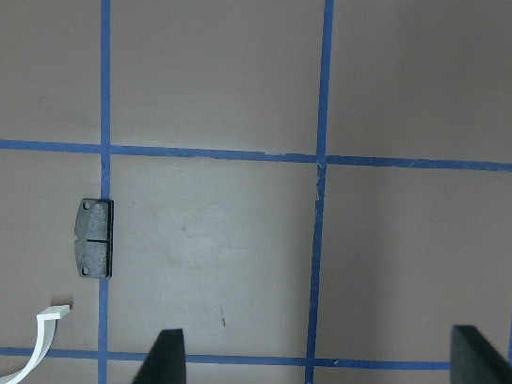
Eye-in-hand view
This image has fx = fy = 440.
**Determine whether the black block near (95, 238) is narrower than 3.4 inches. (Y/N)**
Y.

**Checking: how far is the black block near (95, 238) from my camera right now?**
49 centimetres.

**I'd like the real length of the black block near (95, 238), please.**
9 centimetres.

